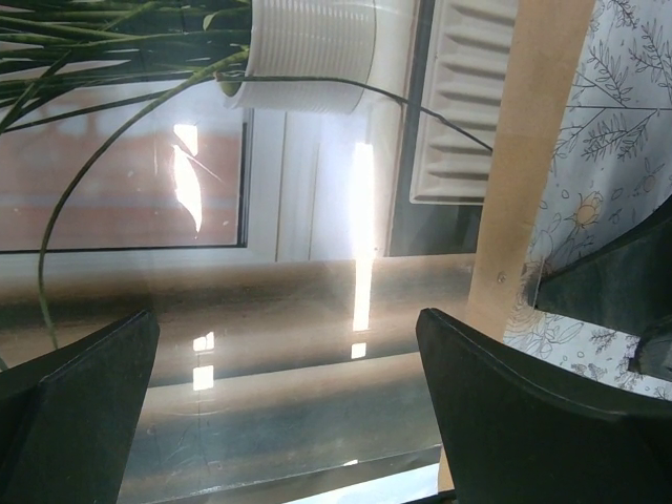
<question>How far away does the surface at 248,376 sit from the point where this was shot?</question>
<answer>Around 0.170 m</answer>
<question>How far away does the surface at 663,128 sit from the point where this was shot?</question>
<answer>Around 0.253 m</answer>
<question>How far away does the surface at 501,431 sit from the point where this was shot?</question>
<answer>Around 0.094 m</answer>
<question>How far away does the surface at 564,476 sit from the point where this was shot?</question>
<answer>Around 0.073 m</answer>
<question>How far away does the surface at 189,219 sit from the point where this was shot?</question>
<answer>Around 0.145 m</answer>
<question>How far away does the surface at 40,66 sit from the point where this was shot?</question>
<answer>Around 0.115 m</answer>
